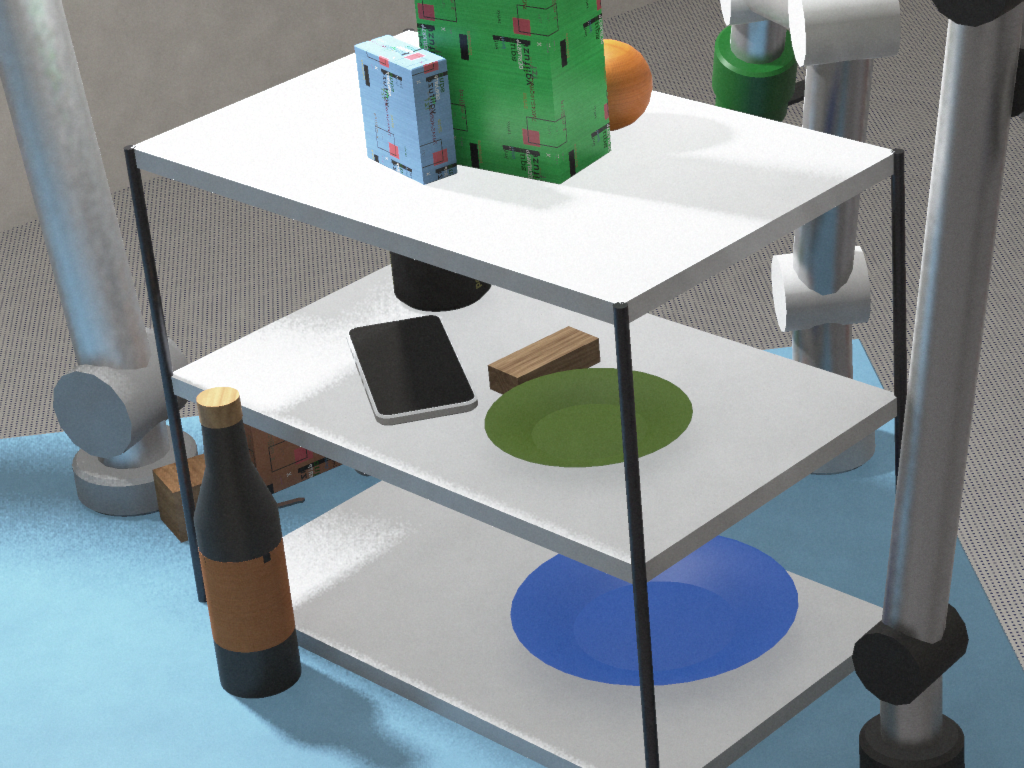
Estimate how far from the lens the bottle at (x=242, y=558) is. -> approx. 6 ft
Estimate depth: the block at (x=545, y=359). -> approx. 6 ft
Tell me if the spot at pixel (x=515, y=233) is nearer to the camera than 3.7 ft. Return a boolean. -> false
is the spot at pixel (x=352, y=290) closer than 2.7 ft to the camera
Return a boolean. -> false
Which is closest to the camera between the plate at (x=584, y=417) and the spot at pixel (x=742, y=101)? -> the plate at (x=584, y=417)
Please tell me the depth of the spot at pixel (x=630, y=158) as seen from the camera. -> approx. 5 ft
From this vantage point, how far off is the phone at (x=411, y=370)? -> approx. 6 ft
